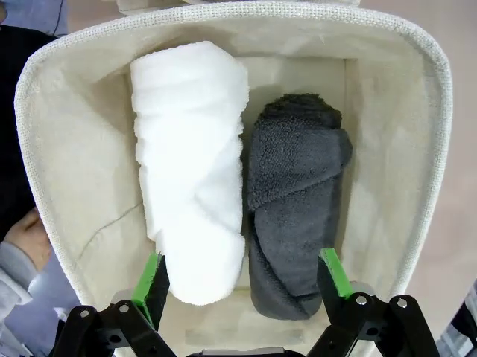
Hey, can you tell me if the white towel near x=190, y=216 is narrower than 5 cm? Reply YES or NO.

NO.

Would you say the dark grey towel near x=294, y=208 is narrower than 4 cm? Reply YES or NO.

NO.

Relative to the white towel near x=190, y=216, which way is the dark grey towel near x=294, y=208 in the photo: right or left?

Right.

